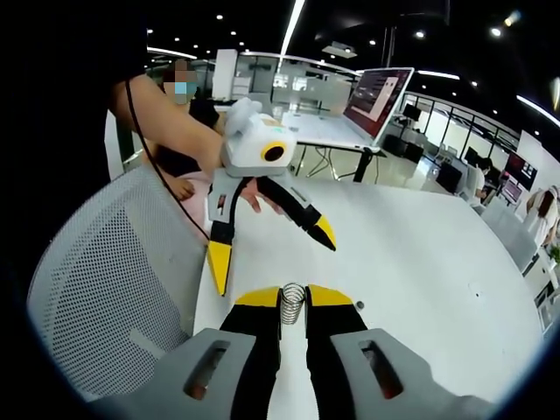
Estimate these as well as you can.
Query: Less than 7.7m between the lens and the spot at x=397, y=136?
Result: Yes.
Query: How much distance separates the camera from the spot at x=352, y=122, in m?
Result: 0.565
Query: Say how far the spot at x=369, y=248 is from the spot at x=352, y=122. Report lengths in m.
Result: 0.435
